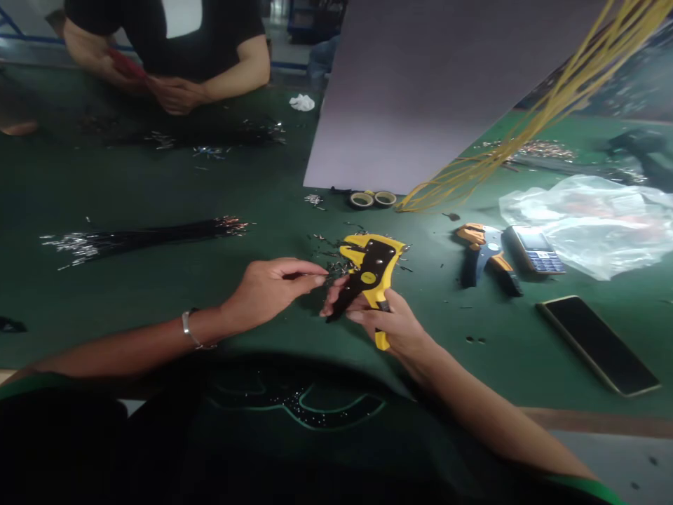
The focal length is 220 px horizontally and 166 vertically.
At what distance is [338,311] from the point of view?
31.3 cm

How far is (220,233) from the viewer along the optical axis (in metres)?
0.357

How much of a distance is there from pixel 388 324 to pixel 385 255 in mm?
94

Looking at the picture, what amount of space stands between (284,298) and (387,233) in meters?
0.298

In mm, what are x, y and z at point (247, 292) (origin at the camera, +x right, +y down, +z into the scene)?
(-89, 52, 206)

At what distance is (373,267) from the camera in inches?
10.54

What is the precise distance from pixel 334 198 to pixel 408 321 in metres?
0.334

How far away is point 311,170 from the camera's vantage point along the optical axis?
415mm

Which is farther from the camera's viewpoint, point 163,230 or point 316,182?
point 316,182

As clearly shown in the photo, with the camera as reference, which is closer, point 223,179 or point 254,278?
point 254,278

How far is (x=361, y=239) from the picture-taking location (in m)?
0.274

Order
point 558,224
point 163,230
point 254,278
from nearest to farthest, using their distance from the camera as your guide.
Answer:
point 254,278 < point 163,230 < point 558,224

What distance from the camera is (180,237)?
1.089ft

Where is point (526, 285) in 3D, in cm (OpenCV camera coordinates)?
(31.8, 7.8, 48.3)

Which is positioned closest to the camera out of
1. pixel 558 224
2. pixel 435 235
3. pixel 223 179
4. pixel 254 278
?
pixel 254 278

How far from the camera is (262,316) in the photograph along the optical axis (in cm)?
20.7

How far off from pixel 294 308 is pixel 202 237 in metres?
0.224

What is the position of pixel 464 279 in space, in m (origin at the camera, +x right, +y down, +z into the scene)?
(0.207, 0.061, 0.446)

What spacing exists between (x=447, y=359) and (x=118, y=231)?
0.537 m

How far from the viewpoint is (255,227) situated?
381mm

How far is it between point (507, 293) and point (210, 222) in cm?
54.1

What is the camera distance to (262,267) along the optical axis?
0.218m
